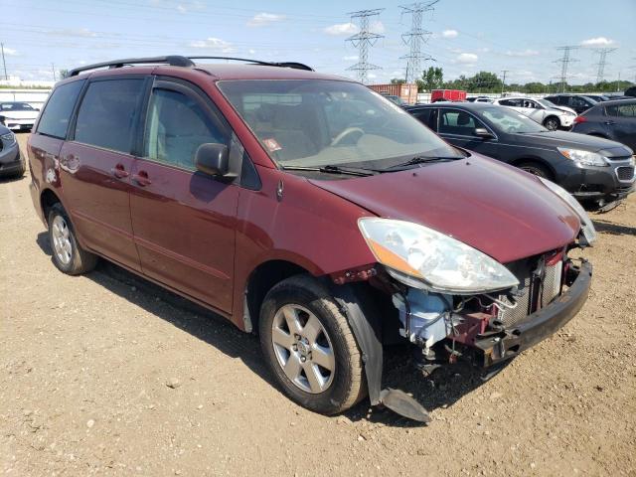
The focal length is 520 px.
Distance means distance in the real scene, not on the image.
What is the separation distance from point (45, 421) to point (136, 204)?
1509 mm

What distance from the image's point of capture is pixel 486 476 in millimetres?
2416

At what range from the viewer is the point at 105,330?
393cm

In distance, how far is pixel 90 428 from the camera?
9.20ft

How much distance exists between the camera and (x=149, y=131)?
11.9 ft

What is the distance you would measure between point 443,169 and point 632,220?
5107mm

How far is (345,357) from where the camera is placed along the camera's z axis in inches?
101

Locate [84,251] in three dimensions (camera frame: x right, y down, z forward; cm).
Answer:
(-218, 13, 486)

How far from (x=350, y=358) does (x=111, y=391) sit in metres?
1.56

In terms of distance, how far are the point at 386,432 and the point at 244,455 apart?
29.3 inches

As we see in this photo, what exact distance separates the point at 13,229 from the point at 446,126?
6448 mm

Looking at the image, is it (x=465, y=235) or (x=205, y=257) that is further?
(x=205, y=257)

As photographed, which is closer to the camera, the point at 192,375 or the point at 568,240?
the point at 568,240

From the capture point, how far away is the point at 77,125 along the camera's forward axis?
178 inches

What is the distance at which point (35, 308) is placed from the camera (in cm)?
435

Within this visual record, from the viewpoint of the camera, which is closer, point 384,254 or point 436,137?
point 384,254

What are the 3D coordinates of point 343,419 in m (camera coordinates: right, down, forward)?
(0.14, 1.00, 2.85)

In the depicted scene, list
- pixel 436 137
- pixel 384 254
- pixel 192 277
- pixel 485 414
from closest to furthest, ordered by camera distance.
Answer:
1. pixel 384 254
2. pixel 485 414
3. pixel 192 277
4. pixel 436 137

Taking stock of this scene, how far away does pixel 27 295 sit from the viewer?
182 inches

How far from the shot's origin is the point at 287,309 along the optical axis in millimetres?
2832

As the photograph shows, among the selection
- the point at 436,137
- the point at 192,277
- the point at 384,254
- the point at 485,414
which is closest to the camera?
the point at 384,254

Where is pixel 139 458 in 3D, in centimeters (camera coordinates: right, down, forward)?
(-89, 110, 258)

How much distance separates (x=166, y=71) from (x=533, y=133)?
5749 mm
